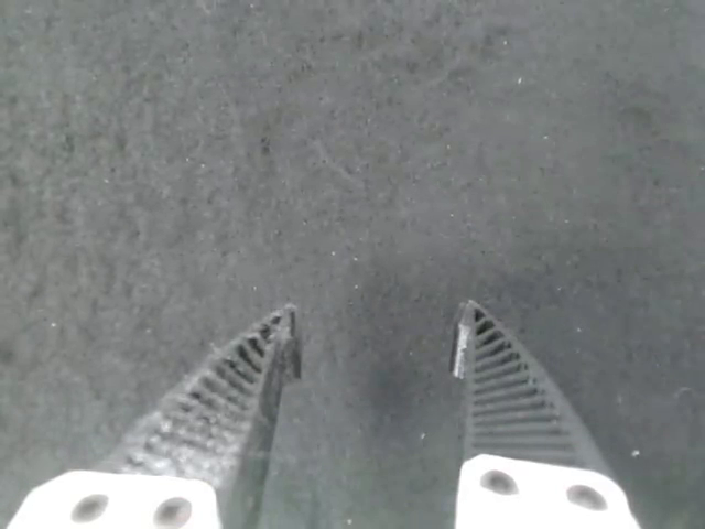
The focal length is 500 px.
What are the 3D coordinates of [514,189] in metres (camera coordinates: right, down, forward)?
(0.052, -0.021, 0.156)

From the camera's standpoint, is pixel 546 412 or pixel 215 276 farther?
pixel 215 276

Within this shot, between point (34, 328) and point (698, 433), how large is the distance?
7.89 inches

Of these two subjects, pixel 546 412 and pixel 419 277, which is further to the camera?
pixel 419 277

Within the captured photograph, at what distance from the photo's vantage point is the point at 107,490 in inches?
2.76

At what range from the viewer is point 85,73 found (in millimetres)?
171

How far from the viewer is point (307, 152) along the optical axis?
161 mm

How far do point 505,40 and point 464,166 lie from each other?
45 mm

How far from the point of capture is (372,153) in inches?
6.29

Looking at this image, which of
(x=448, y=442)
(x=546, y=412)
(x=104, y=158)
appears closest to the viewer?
(x=546, y=412)

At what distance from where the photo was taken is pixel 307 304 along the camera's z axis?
153 mm

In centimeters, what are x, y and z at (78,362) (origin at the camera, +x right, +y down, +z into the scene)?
(-8.2, 3.2, 15.5)

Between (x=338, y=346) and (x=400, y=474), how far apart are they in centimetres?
4.0

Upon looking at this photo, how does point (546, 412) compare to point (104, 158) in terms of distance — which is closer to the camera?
point (546, 412)

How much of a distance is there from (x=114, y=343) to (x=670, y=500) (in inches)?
6.62

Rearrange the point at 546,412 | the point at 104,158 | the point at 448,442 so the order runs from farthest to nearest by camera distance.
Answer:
1. the point at 104,158
2. the point at 448,442
3. the point at 546,412

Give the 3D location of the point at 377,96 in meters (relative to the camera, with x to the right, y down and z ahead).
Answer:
(0.010, -0.052, 0.163)

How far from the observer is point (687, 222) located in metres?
0.151

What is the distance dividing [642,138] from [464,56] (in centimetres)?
6.1

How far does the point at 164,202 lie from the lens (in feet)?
0.529

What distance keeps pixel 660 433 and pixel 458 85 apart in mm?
120

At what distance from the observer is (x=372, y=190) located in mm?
158

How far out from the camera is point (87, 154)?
166 mm
